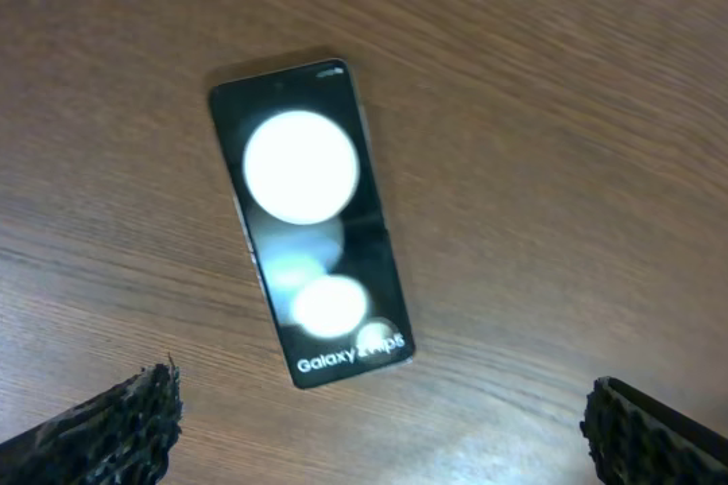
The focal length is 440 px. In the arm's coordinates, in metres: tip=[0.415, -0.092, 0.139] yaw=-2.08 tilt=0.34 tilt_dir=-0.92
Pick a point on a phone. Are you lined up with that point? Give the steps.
Phone: at (290, 127)
Going straight down, the gripper lands at: (352, 268)
Offset right in the picture ~ -0.030 m
Offset up in the picture ~ 0.072 m
Picture right, in the arm's axes = (cos(yaw), sin(yaw)) = (cos(-2.08), sin(-2.08)) = (-0.487, -0.873)
Picture up, in the arm's axes = (-sin(yaw), cos(yaw)) = (0.873, -0.487)
Move = offset right * picture right + offset up * picture up = -0.030 * (-0.487, -0.873) + 0.072 * (0.873, -0.487) = (0.077, -0.009) m
Goal = tip + move = (0.415, -0.092) + (0.077, -0.009) = (0.492, -0.101) m
Distance to move = sqrt(0.077**2 + (-0.009)**2) = 0.078 m
Lined up (within 0.02 m)? 0.078 >= 0.02, so no
